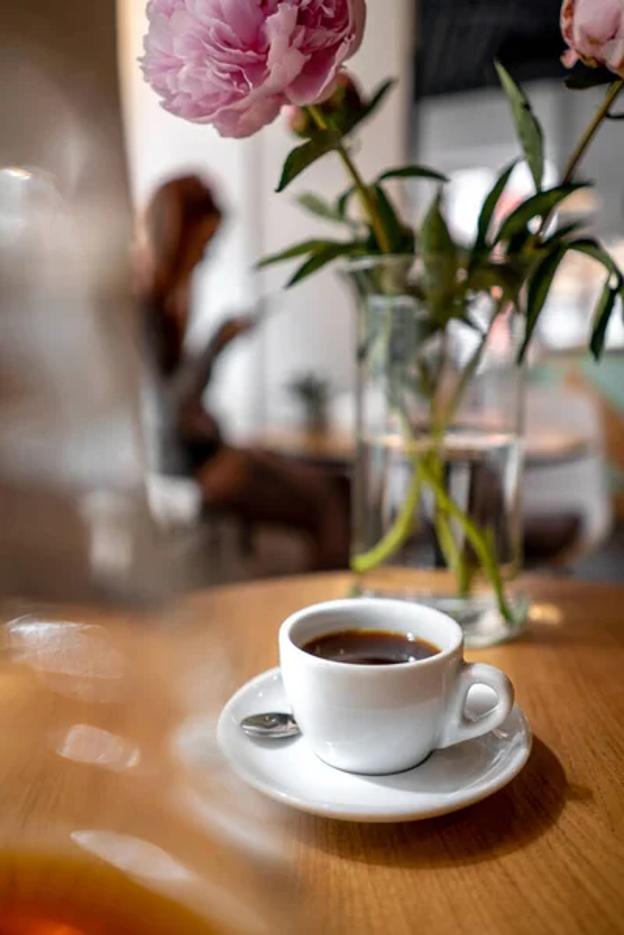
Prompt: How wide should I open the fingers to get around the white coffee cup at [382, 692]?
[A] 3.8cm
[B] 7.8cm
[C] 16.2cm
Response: [B] 7.8cm

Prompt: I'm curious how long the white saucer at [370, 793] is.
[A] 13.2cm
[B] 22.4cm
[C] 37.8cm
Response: [A] 13.2cm

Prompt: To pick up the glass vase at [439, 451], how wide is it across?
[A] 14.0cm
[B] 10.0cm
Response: [B] 10.0cm

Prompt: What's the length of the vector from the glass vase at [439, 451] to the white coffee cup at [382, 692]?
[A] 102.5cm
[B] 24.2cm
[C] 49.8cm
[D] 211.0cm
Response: [B] 24.2cm

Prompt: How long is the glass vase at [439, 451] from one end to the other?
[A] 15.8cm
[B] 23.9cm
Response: [B] 23.9cm

